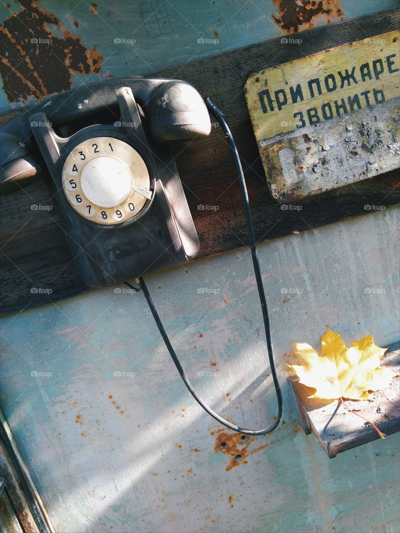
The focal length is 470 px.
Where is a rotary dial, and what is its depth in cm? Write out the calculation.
Pixel: (106, 180)
Opposite edges: (72, 150), (139, 210)
Apparent size = √((139 - 72)² + (210 - 150)²) = 90 px
Real size ≈ 7.5 cm
Depth = focal length × real size / apparent size = 470 × 7.5 / 90 = 39.2 cm
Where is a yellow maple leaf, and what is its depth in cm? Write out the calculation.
Pixel: (343, 369)
Opposite edges: (287, 365), (390, 381)
Apparent size = √((390 - 287)² + (381 - 365)²) = 104 px
Real size ≈ 10.4 cm
Depth = focal length × real size / apparent size = 470 × 10.4 / 104 = 47.0 cm
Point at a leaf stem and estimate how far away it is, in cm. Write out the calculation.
Pixel: (361, 417)
Opposite edges: (340, 399), (384, 436)
Apparent size = √((384 - 340)² + (436 - 399)²) = 57 px
Real size ≈ 5.0 cm
Depth = focal length × real size / apparent size = 470 × 5.0 / 57 = 41.2 cm
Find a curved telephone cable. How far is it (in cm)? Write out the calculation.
Pixel: (260, 287)
Opposite edges: (209, 100), (233, 428)
Apparent size = √((233 - 209)² + (428 - 100)²) = 329 px
Real size ≈ 30.9 cm
Depth = focal length × real size / apparent size = 470 × 30.9 / 329 = 44.1 cm
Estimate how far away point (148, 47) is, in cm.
44.1
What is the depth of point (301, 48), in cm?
44.1
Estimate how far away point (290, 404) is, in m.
0.507
